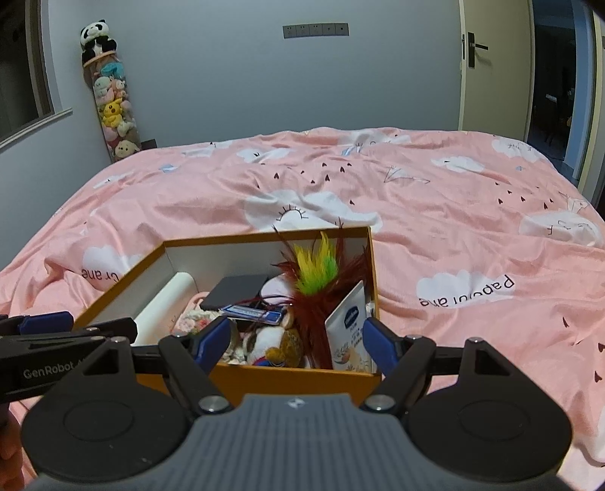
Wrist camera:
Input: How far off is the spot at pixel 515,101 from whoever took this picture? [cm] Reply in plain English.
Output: From the viewpoint of this photo, the spot at pixel 515,101 is 135 cm away.
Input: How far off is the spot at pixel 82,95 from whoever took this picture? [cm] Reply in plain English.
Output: From the viewpoint of this photo, the spot at pixel 82,95 is 125 cm away.
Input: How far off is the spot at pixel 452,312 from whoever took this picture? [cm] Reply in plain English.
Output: From the viewpoint of this photo, the spot at pixel 452,312 is 30 cm away.
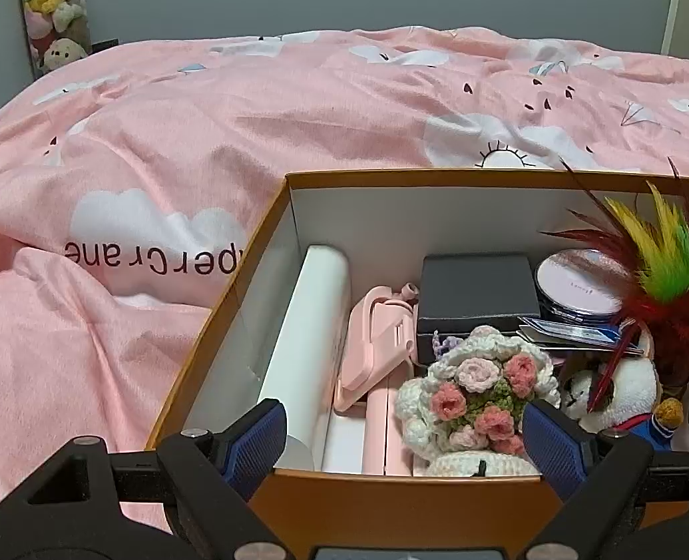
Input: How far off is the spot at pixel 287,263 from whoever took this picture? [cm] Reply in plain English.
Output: From the viewpoint of this photo, the spot at pixel 287,263 is 31 cm away.
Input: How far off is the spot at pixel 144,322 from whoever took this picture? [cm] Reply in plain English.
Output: From the viewpoint of this photo, the spot at pixel 144,322 is 27 cm away.
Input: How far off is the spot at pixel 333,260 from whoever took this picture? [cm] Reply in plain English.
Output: From the viewpoint of this photo, the spot at pixel 333,260 is 33 cm away.
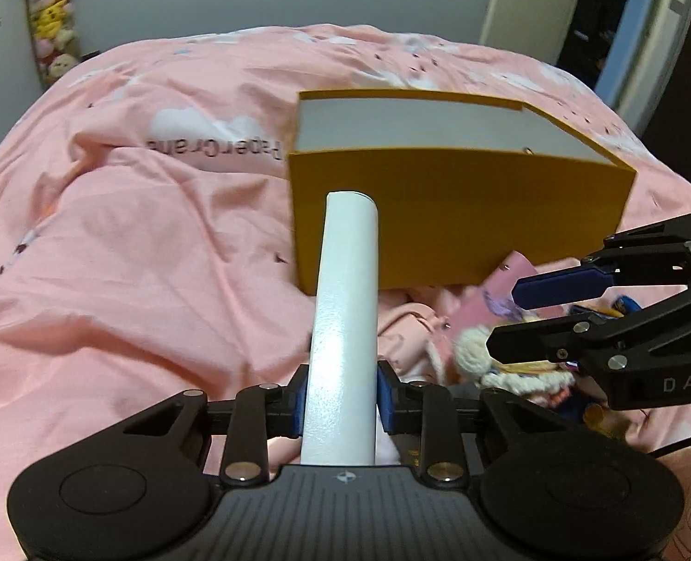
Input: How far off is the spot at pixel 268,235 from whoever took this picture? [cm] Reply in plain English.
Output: From the viewpoint of this photo, the spot at pixel 268,235 is 29 cm away.
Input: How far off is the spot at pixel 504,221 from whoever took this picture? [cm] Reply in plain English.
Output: From the viewpoint of this photo, the spot at pixel 504,221 is 23 cm away.
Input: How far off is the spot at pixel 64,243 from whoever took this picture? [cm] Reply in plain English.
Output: From the viewpoint of this photo, the spot at pixel 64,243 is 17 cm away.
